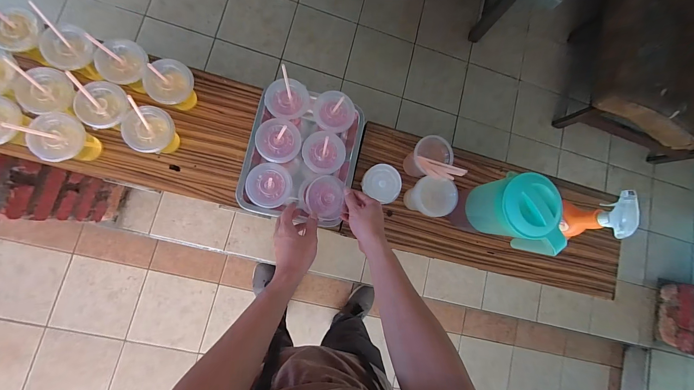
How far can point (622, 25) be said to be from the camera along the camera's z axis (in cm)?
125.9

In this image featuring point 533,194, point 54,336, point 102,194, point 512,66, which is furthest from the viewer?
point 512,66

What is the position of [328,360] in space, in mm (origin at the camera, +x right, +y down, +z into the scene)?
(-34, 308, 541)

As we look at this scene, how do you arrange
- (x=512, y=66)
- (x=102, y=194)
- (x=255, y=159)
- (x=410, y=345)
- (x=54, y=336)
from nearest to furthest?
(x=410, y=345)
(x=255, y=159)
(x=102, y=194)
(x=54, y=336)
(x=512, y=66)

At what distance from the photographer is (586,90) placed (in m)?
1.358

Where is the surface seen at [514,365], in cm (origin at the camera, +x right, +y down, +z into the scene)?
(83.5, 84.9, 144.8)

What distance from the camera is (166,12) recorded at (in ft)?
4.077

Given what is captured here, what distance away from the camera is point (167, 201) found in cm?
118.7

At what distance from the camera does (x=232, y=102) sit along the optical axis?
701mm

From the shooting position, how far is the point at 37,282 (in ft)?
3.839

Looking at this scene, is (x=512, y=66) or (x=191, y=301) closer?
(x=191, y=301)

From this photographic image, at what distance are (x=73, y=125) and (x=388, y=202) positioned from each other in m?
0.649

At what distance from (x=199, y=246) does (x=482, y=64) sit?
1576 millimetres

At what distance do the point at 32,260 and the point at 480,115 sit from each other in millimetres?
2084

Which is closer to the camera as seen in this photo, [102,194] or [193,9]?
[102,194]

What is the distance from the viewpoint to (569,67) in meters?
1.460

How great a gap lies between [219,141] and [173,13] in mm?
967

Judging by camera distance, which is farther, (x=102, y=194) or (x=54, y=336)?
(x=54, y=336)

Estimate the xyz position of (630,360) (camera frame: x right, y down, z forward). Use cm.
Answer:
(143.6, 83.5, 147.2)

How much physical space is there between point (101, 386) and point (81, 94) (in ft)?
4.048

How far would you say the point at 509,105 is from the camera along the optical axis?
1509mm

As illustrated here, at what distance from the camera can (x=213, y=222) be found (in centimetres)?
121.7

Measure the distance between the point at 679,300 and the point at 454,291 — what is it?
1.125 meters
